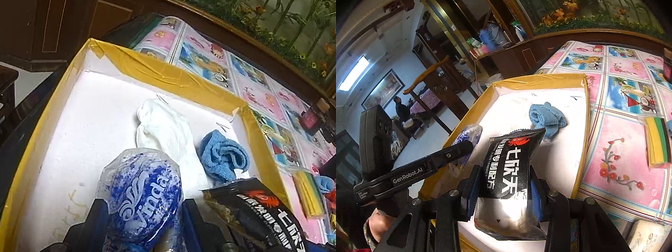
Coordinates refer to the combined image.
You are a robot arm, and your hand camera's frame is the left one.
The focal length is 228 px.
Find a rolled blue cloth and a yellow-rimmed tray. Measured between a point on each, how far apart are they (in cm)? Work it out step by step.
Rolled blue cloth: at (224, 155), depth: about 21.0 cm
Yellow-rimmed tray: at (165, 69), depth: about 27.0 cm
Gap across the image: about 11.7 cm
Depth gap = 27.0 - 21.0 = 6.0 cm
Distance = sqrt(gap across the image^2 + depth gap^2) = sqrt(11.7^2 + 6.0^2) = 13.1 cm
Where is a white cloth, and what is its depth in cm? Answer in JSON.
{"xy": [165, 130], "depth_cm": 20.9}
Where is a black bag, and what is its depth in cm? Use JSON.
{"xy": [261, 218], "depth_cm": 12.9}
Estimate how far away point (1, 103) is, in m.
0.67
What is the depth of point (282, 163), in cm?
32.1
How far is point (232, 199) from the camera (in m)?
0.15
